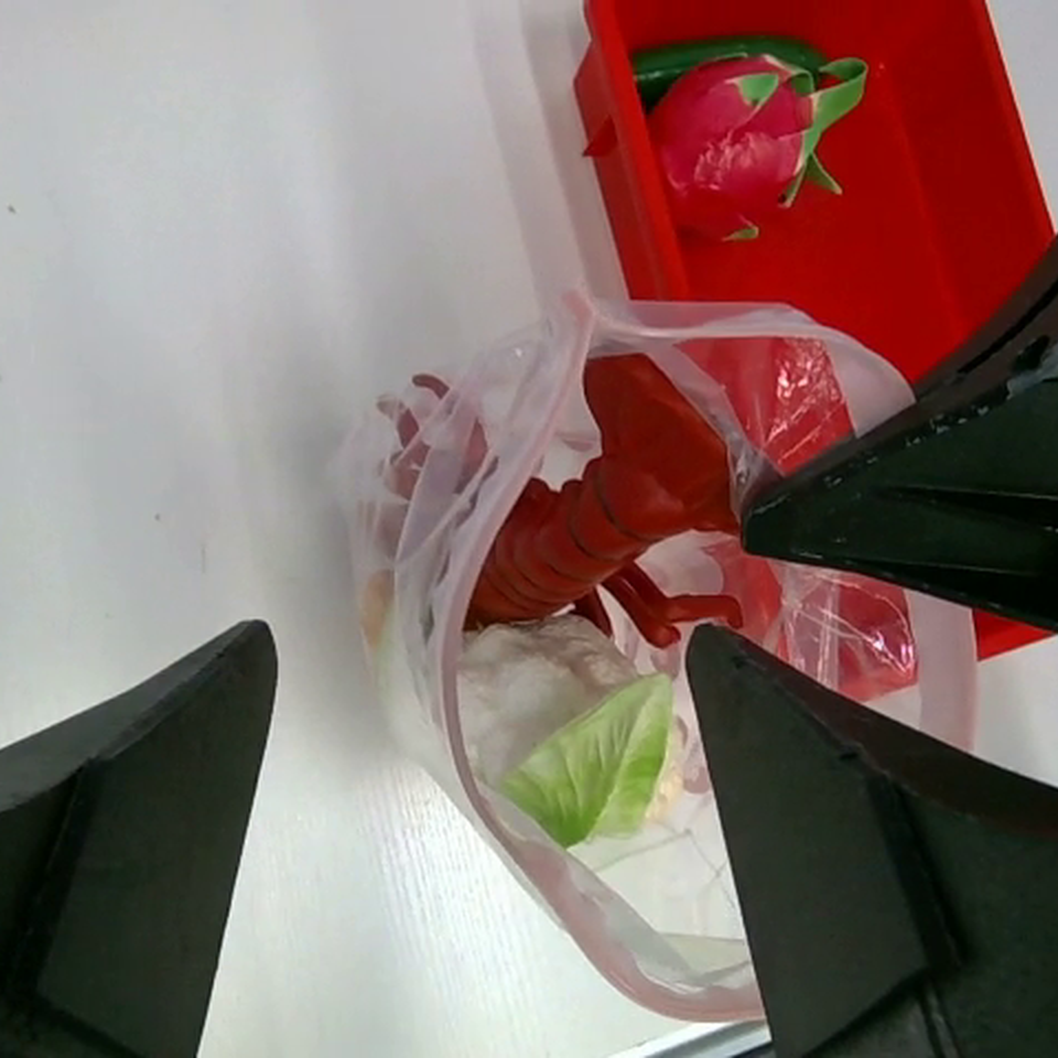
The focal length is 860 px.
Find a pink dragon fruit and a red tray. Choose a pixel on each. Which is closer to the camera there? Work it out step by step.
Pink dragon fruit: at (739, 126), depth ~ 47.7 cm
Red tray: at (904, 263), depth ~ 61.3 cm
Depths: 47.7 < 61.3
Answer: pink dragon fruit
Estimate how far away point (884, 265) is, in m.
0.608
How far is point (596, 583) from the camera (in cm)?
26.8
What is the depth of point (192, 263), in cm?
47.4
